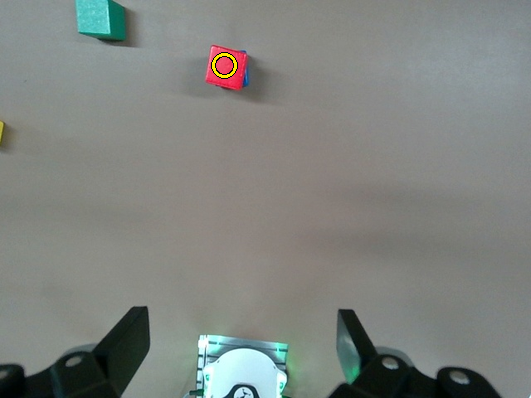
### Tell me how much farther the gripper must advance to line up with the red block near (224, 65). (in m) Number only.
0.302

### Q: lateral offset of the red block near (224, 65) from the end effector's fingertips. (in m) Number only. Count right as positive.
-0.046

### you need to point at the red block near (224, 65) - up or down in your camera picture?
up

